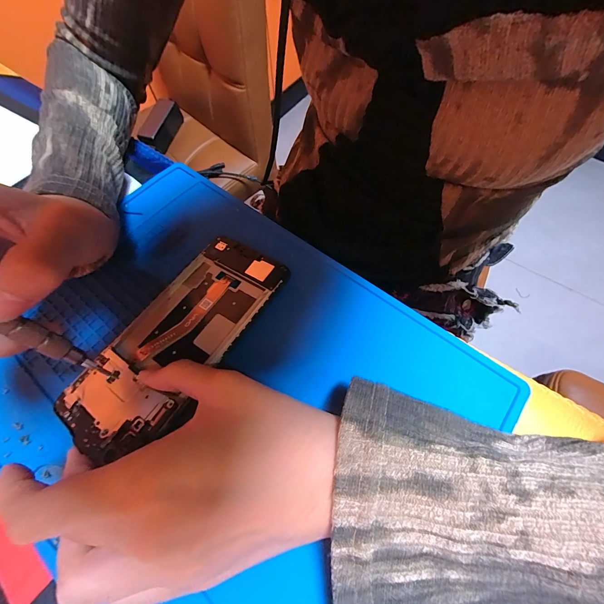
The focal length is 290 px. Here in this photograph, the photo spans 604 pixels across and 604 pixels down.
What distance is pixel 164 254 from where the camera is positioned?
0.722ft

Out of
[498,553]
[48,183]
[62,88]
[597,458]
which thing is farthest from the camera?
[62,88]

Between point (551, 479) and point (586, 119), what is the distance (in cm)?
18.8

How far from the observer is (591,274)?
113.5 centimetres

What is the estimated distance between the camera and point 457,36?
13.4 centimetres

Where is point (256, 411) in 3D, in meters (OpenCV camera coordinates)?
(-0.021, 0.049, 0.132)

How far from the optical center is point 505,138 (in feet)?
0.600

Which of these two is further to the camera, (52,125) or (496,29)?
(52,125)

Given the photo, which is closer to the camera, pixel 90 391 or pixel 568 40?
pixel 568 40

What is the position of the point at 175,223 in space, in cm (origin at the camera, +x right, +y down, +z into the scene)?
(-10.3, -6.4, 23.9)

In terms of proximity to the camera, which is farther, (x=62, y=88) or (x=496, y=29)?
(x=62, y=88)

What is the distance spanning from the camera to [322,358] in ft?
0.611

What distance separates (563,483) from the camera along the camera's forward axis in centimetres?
11.3

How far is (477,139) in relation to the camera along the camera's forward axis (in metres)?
0.191

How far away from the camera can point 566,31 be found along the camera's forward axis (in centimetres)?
11.7

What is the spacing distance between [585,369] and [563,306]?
247mm

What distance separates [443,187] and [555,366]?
37.54 inches

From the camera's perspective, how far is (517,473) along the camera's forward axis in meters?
0.115

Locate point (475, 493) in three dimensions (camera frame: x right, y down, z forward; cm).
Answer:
(6.5, 7.2, 11.1)

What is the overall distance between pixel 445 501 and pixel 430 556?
27 millimetres

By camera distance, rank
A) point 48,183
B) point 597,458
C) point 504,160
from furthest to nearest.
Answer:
1. point 504,160
2. point 48,183
3. point 597,458

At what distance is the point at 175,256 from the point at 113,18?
20.5cm

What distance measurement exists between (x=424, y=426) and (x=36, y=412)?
22.0 centimetres
